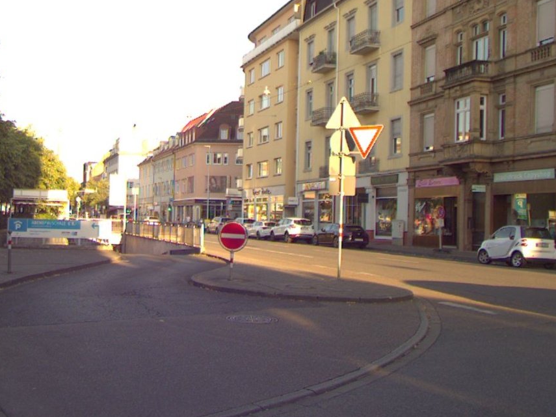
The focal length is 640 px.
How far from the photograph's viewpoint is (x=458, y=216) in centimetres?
3583

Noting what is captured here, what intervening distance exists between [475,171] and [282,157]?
24579 mm

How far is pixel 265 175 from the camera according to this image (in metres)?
60.9

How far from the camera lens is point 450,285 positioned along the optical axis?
1520 cm

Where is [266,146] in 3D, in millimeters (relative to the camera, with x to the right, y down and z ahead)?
(-1275, -5536, 60940)

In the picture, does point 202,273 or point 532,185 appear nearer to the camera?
point 202,273

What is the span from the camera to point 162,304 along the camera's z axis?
10.3 m

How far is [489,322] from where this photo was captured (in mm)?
10535

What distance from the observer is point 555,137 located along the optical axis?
30374 mm

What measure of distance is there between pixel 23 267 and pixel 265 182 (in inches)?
1850

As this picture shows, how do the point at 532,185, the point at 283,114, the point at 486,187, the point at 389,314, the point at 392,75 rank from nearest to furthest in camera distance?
the point at 389,314 < the point at 532,185 < the point at 486,187 < the point at 392,75 < the point at 283,114

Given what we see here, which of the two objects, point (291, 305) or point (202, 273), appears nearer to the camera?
point (291, 305)

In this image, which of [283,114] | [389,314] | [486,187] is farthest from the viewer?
[283,114]

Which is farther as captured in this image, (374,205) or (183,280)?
(374,205)

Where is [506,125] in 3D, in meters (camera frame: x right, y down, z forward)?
(10.43, -3.77, 32.80)

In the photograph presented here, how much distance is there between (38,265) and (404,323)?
359 inches

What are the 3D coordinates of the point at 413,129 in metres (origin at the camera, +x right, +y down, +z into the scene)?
(7.66, -4.44, 39.69)

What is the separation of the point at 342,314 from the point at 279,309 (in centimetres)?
96

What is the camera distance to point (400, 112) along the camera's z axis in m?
41.0

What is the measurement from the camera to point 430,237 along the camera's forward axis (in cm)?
3814

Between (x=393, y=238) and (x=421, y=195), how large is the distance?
9.71ft

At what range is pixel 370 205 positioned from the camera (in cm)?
4433

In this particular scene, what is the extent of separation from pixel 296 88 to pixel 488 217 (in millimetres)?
24780
